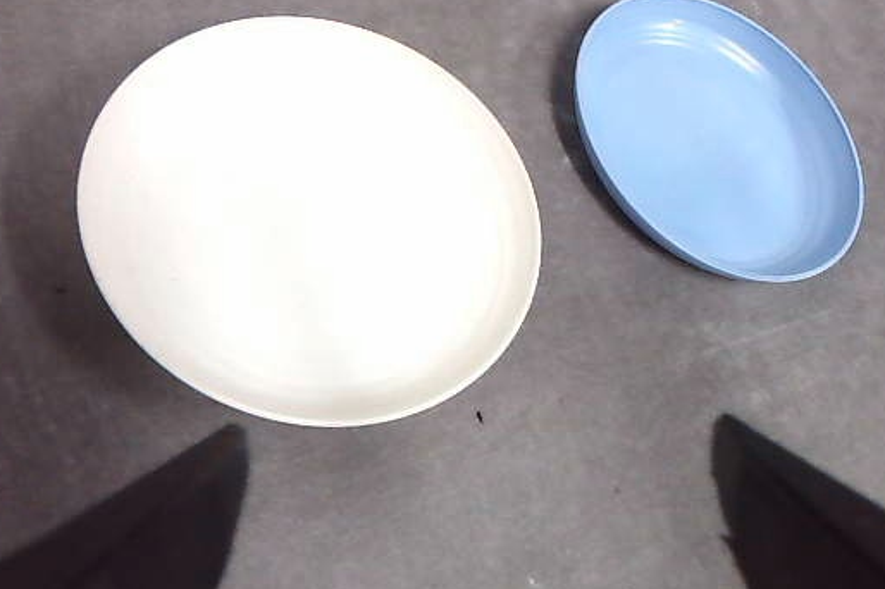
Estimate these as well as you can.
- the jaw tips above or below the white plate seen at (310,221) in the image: Below.
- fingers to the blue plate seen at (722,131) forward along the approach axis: 39.4 cm.
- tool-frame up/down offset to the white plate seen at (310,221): 4.4 cm down.
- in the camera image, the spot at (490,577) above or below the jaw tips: Below.
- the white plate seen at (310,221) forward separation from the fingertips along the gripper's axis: 24.7 cm.
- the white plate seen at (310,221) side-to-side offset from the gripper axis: 8.3 cm to the left.
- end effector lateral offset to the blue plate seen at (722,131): 15.3 cm to the right.
